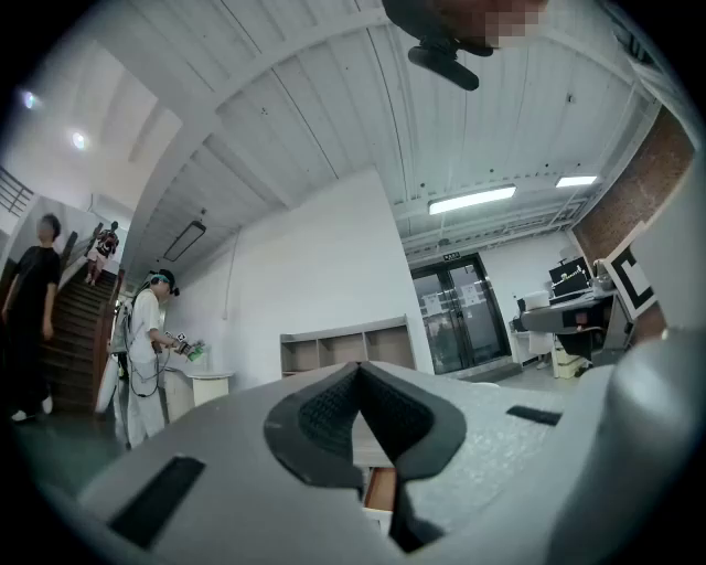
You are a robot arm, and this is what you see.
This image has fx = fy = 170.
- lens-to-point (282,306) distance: 1.37 metres.
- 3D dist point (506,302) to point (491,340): 0.88 metres.
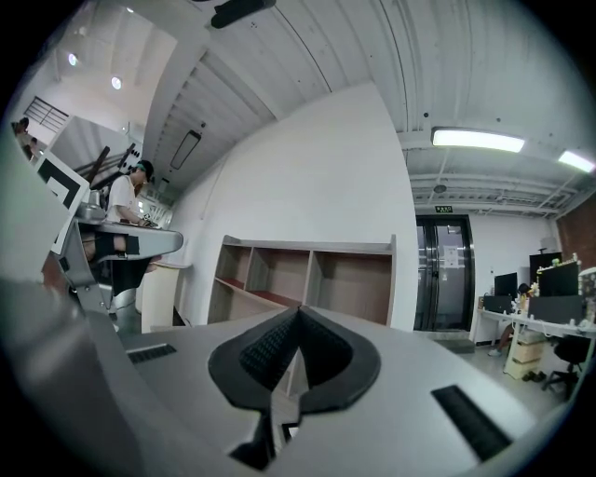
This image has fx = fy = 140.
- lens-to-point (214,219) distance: 1.29 metres.
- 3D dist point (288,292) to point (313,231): 0.31 metres.
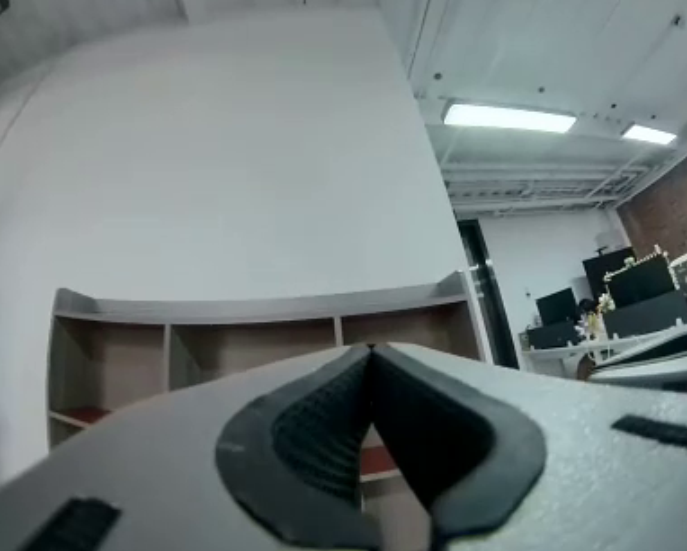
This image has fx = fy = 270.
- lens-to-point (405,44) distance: 1.33 metres.
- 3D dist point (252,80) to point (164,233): 0.64 metres.
